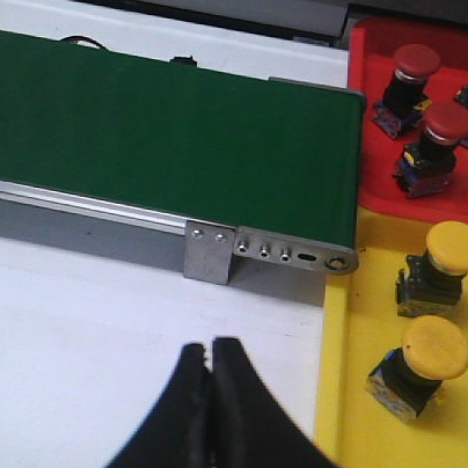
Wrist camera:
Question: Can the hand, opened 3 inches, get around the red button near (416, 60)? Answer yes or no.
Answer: Yes

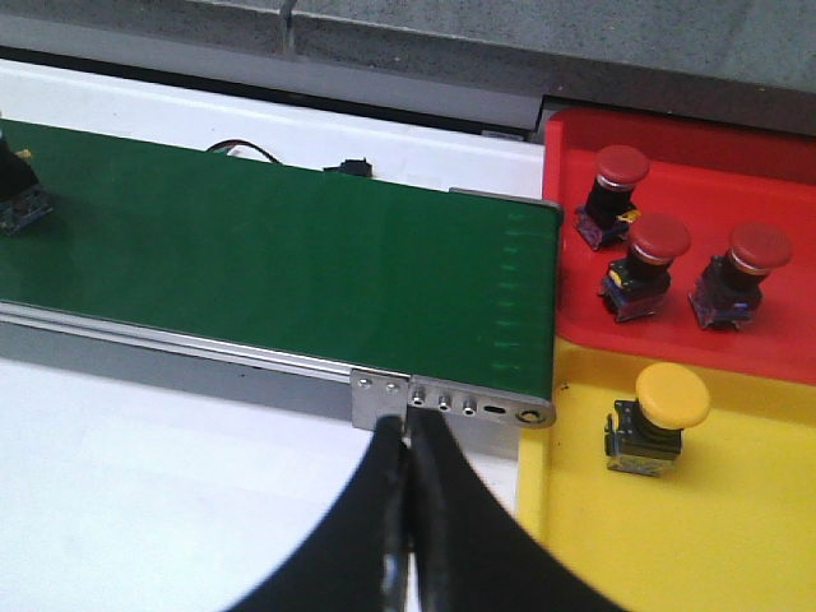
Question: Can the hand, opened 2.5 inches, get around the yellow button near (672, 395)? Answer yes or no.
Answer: Yes

